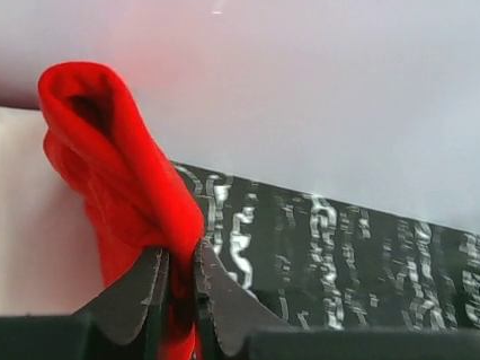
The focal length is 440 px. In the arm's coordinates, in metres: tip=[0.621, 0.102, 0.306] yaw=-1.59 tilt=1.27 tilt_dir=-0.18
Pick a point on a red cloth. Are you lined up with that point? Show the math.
Red cloth: pixel (100, 147)
Where the gripper would land if lowered straight down: (183, 250)
Gap right in the image ≈ -0.034 m
Gap up in the image ≈ 0.028 m
Image right, in the arm's axes = (cos(yaw), sin(yaw)) = (cos(-1.59), sin(-1.59)) = (-0.019, -1.000)
Image up, in the arm's axes = (-sin(yaw), cos(yaw)) = (1.000, -0.019)
Move = gap right * image right + gap up * image up = -0.034 * (-0.019, -1.000) + 0.028 * (1.000, -0.019) = (0.029, 0.033) m
New position = tip + move = (0.621, 0.102) + (0.029, 0.033) = (0.650, 0.135) m
Length of the move = sqrt(0.029^2 + 0.033^2) = 0.044 m
Lined up (within 0.02 m)? 0.044 >= 0.02, so no
